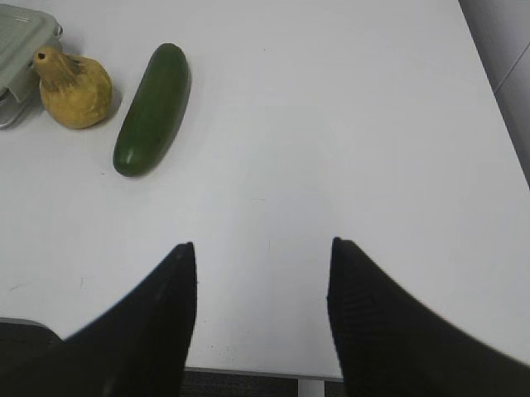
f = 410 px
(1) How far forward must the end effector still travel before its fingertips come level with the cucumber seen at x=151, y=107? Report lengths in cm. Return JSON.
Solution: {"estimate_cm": 30.4}
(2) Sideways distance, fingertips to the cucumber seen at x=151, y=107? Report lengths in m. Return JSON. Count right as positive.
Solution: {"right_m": -0.105}
